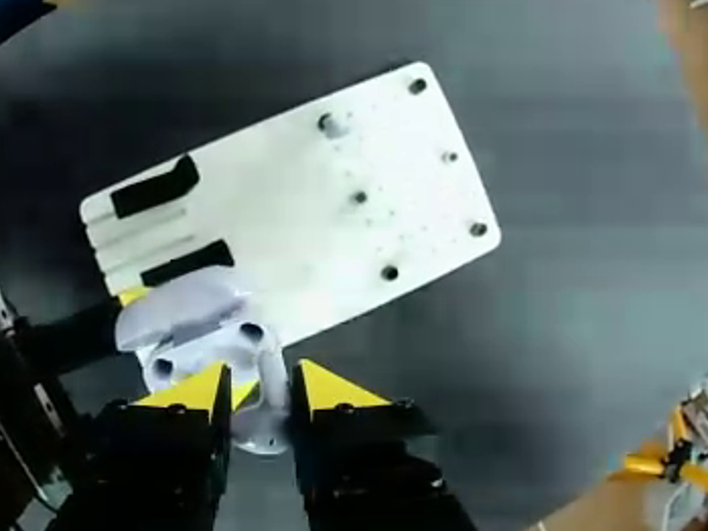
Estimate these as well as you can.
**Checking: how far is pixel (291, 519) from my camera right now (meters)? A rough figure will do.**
0.34 meters

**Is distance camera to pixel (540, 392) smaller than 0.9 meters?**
yes

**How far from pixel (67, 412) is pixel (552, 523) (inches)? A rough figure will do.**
22 inches

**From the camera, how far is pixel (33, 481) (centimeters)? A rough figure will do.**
13 centimeters

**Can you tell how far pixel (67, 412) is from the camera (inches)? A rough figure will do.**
6 inches

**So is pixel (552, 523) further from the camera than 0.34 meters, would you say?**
yes

